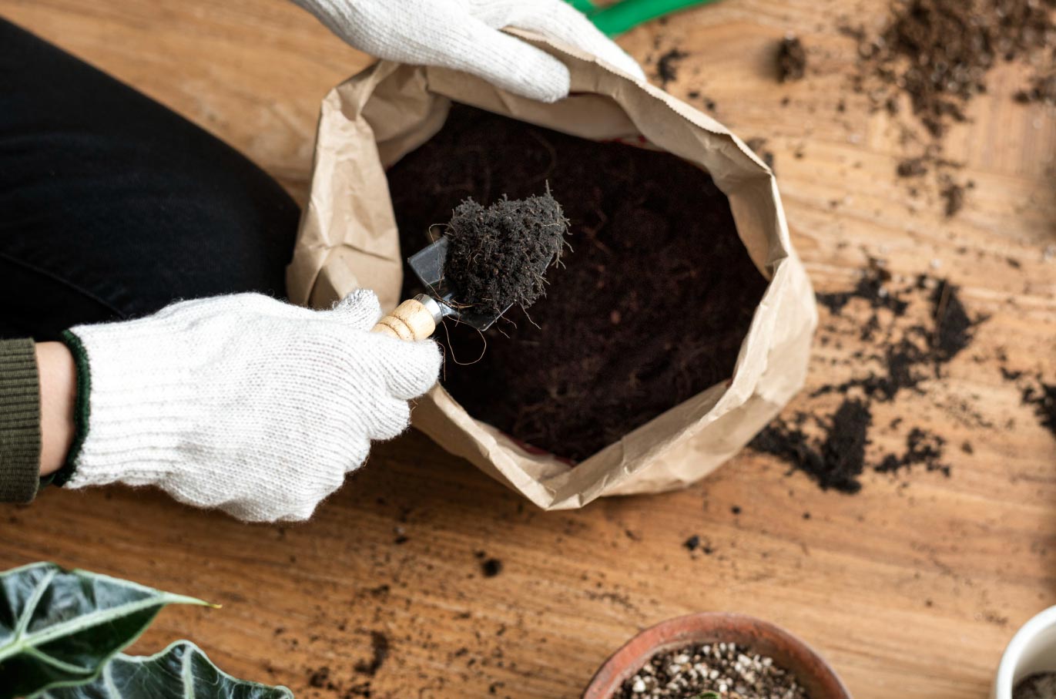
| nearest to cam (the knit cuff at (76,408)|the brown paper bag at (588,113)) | knit cuff |
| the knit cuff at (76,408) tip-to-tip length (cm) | 6.8 |
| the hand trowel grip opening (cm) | 5.3 |
